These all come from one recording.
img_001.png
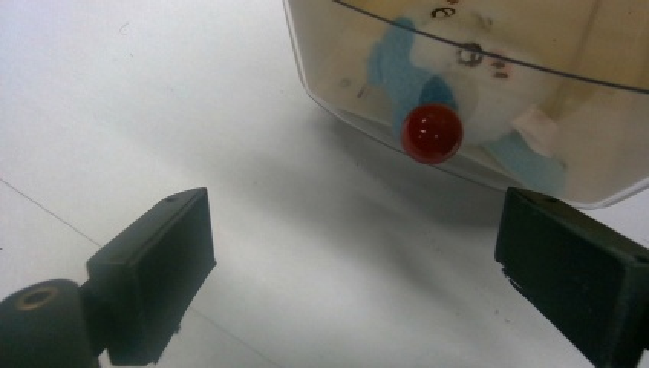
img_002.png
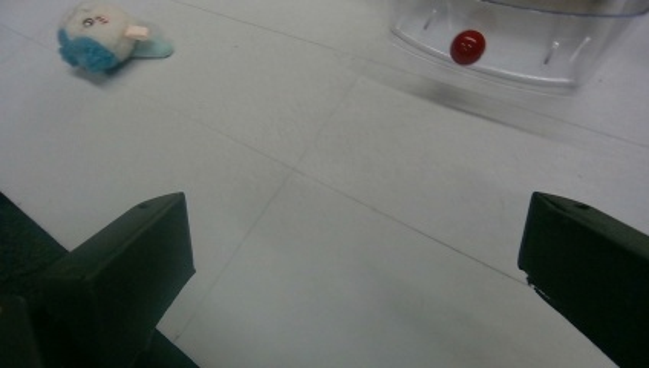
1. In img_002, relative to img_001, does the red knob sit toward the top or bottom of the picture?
top
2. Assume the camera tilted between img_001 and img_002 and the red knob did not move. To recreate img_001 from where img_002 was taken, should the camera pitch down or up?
up
